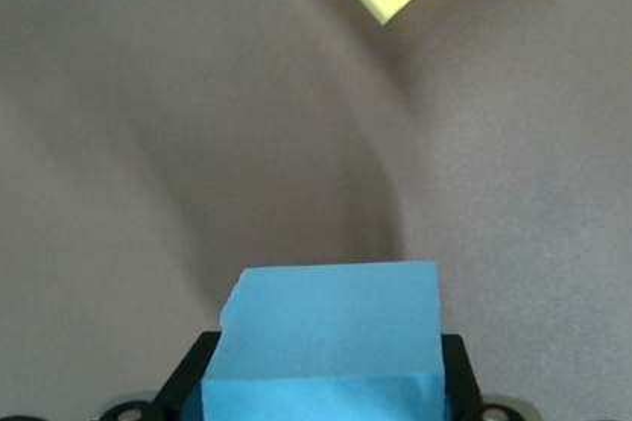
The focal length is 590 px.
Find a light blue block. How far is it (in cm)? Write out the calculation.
Pixel: (322, 382)
Edges: (202, 390), (442, 390)
Size in the image = 442 - 202 = 240 px
Real size ≈ 5.3 cm
Depth = focal length * real size / size in the image = 590 * 5.3 / 240 = 13.0 cm
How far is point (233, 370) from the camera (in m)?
0.132
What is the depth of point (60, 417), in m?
0.234
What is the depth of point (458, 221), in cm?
21.2
